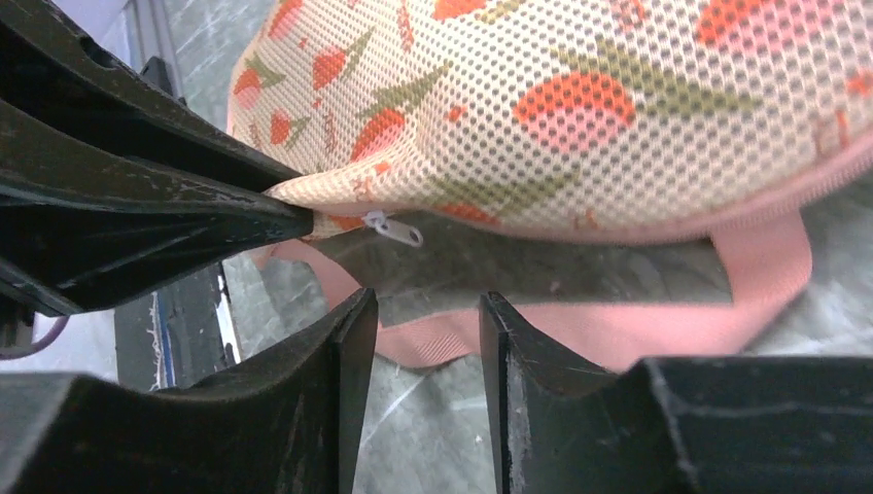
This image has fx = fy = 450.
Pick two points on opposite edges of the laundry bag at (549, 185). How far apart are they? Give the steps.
Real size ≈ 16.3 cm
Edges: (276, 185), (842, 185)
Size in pixels = 842 − 276 = 566 px
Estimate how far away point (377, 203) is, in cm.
14.9
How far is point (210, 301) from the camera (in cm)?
27.5
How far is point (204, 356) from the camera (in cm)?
26.4
